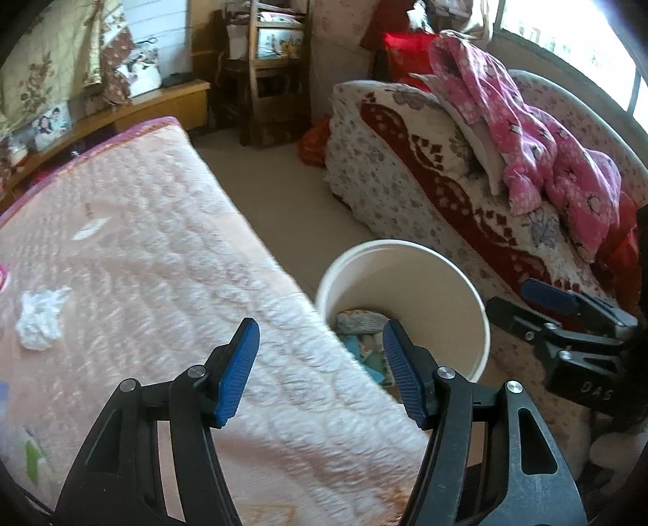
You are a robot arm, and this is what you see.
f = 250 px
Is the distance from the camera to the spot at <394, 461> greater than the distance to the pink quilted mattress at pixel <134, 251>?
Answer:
no
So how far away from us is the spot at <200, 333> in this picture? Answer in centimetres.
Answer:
approximately 18.1 centimetres
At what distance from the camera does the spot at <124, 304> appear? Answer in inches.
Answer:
approximately 7.1 inches
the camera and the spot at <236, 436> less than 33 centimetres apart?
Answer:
yes
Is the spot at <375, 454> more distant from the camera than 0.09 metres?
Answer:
yes
